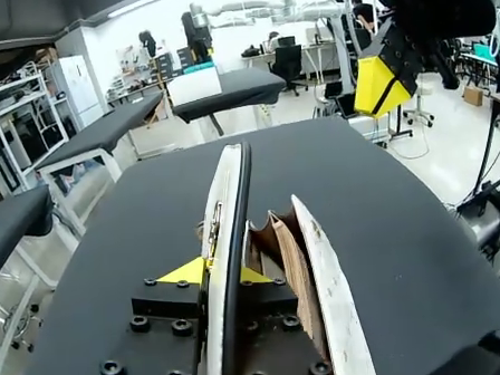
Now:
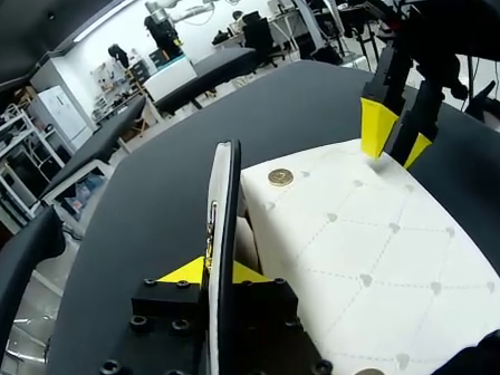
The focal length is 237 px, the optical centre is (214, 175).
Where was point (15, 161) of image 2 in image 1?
[19, 119]
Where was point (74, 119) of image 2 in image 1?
[87, 94]
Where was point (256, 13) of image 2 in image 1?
[292, 38]
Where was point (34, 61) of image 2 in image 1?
[63, 25]
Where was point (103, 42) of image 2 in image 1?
[135, 25]
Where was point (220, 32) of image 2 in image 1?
[252, 47]
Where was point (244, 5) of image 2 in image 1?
[284, 28]
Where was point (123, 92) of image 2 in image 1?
[142, 79]
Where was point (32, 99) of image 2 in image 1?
[52, 63]
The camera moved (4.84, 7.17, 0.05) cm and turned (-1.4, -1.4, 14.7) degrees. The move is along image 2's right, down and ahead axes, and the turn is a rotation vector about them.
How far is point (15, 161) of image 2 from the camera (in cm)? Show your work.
In image 1: (19, 119)
Lens distortion: too large to triangulate
Depth ≈ 245.7 cm
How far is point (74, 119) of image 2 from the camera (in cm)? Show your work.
In image 1: (87, 94)
Lens distortion: too large to triangulate
Depth ≈ 394.0 cm
